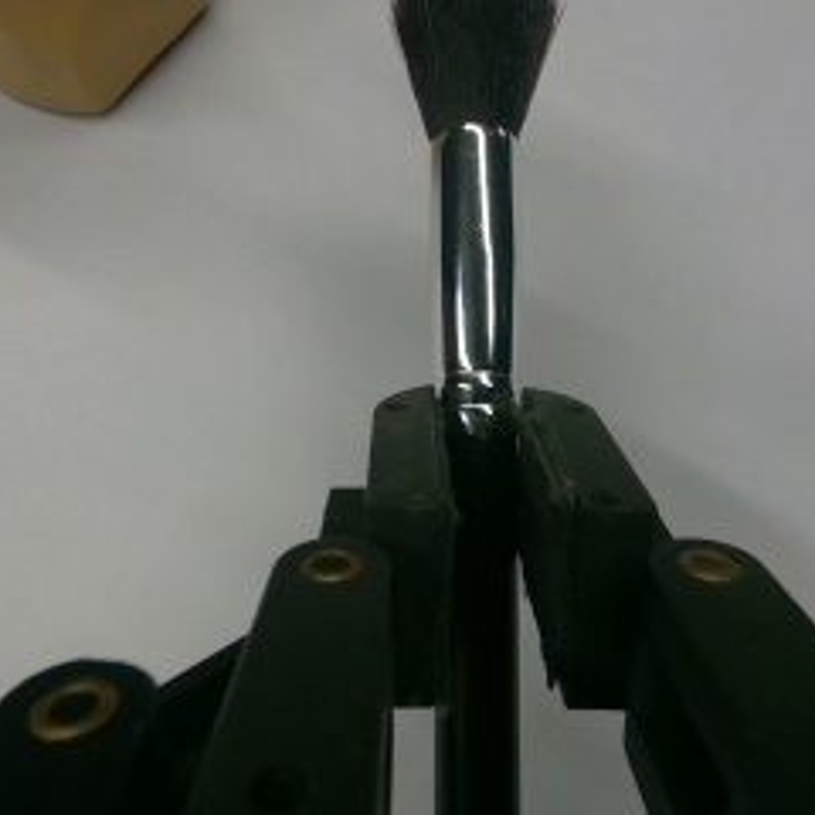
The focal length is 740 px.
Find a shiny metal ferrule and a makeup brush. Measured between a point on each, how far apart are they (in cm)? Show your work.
Shiny metal ferrule: pixel (473, 144), depth ≈ 8.8 cm
Makeup brush: pixel (473, 42), depth ≈ 8.7 cm
Gap in the image plane ≈ 1.2 cm
Depth gap = 8.8 − 8.7 = 0.1 cm
Distance = √(gap in the image plane² + depth gap²) = √(1.2² + 0.1²) = 1.2 cm
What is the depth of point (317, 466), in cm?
15.3
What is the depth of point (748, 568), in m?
0.068
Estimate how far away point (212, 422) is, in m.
0.156
